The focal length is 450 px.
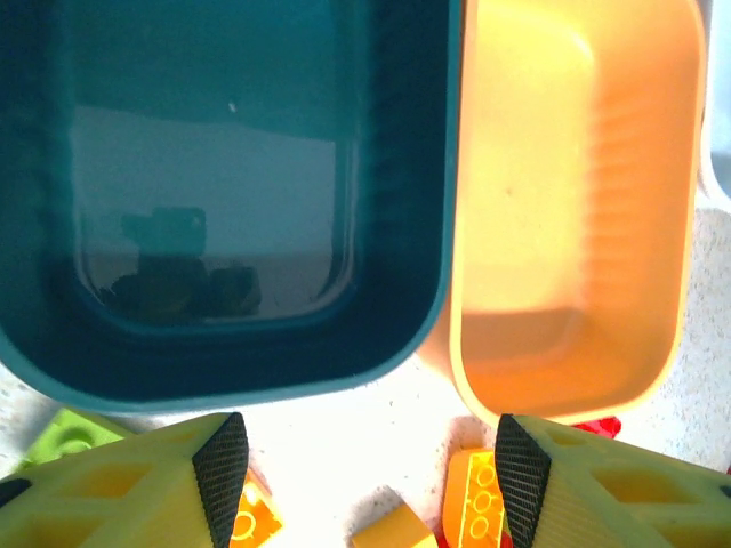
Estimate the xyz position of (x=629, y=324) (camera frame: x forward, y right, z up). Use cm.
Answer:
(27.9, 16.7, -3.3)

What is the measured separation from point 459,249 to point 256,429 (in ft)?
0.449

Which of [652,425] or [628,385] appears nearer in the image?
[628,385]

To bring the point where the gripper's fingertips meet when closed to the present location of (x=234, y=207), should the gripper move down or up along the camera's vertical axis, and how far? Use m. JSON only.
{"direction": "up", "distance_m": 0.066}

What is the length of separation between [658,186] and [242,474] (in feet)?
0.943

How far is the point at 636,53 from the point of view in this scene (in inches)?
10.67

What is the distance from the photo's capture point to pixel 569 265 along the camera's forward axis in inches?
11.90

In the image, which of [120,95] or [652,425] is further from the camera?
[652,425]

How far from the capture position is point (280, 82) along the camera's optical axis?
0.215m

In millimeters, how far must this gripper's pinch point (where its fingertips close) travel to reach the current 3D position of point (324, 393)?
79

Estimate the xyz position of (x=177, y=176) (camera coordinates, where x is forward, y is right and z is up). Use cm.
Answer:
(20.0, -8.5, 4.4)

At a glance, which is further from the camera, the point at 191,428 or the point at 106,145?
the point at 106,145

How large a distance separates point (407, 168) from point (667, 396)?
1.051 ft

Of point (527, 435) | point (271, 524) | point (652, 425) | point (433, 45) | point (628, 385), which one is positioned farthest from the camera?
point (652, 425)

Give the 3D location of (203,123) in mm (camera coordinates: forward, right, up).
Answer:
(203, -74, 69)

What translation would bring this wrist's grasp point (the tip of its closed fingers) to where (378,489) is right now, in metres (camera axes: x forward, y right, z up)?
(0.166, 0.006, -0.092)

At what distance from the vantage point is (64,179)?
18.2 cm

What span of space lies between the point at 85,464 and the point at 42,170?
15.4cm

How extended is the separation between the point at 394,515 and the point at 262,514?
0.088 m

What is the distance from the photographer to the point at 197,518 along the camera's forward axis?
6.9 centimetres

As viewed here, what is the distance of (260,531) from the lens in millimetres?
209

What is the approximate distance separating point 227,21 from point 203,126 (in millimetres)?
50

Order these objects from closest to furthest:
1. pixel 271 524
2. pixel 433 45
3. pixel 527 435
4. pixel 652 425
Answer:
pixel 527 435 → pixel 433 45 → pixel 271 524 → pixel 652 425

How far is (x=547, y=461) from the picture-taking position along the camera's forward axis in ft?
0.227

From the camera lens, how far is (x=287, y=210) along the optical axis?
22.1cm

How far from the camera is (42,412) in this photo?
0.188 m

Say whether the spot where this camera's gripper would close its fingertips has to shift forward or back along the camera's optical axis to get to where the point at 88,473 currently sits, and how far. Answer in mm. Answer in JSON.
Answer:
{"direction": "back", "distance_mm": 27}
